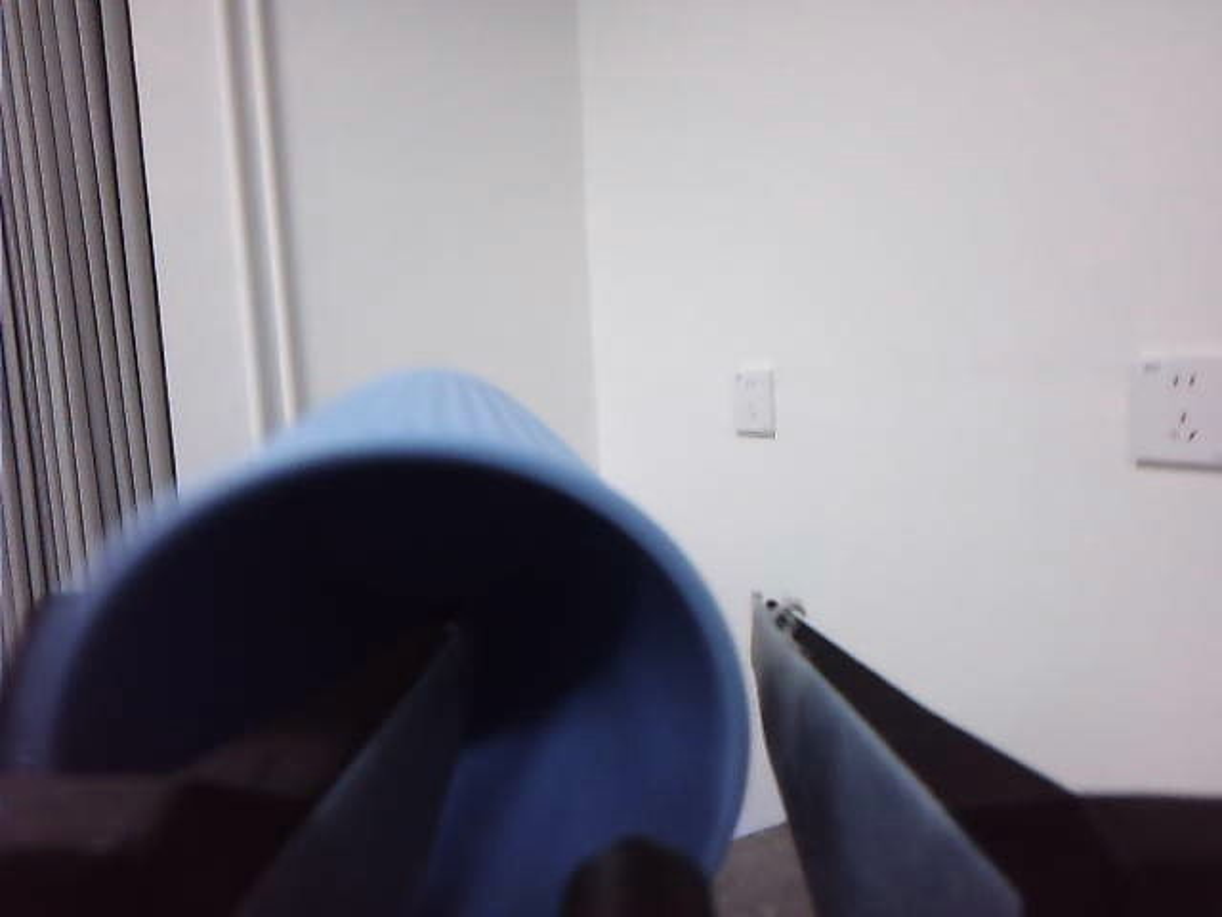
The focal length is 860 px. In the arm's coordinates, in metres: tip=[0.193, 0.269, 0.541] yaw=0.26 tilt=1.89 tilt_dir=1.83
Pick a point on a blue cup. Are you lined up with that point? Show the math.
Blue cup: at (480, 575)
Going straight down, the gripper lands at: (632, 674)
Gap right in the picture ≈ -0.030 m
Gap up in the picture ≈ 0.051 m
Picture right, in the arm's axes = (cos(yaw), sin(yaw)) = (cos(0.26), sin(0.26)) = (0.966, 0.257)
Picture up, in the arm's axes = (-sin(yaw), cos(yaw)) = (-0.257, 0.966)
Move = gap right * picture right + gap up * picture up = -0.030 * (0.966, 0.257) + 0.051 * (-0.257, 0.966) = (-0.042, 0.042) m
Goal = tip + move = (0.193, 0.269) + (-0.042, 0.042) = (0.151, 0.311) m
Distance to move = sqrt((-0.042)^2 + 0.042^2) = 0.059 m
Lined up (within 0.02 m)? 0.059 >= 0.02, so no
